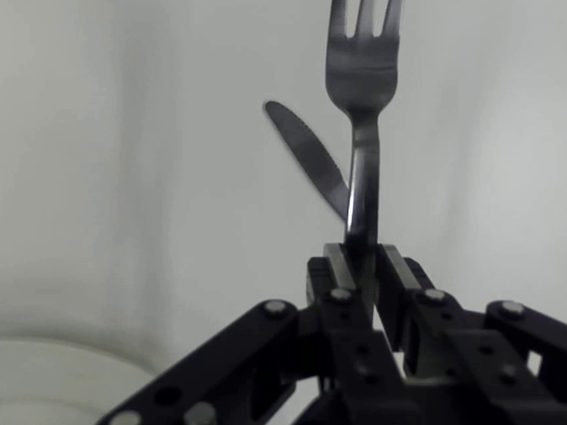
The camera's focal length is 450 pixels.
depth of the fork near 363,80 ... 16.5cm
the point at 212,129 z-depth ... 24.7cm
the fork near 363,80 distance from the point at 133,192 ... 14.1cm
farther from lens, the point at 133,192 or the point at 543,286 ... the point at 543,286
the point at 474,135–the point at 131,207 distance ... 20.4cm
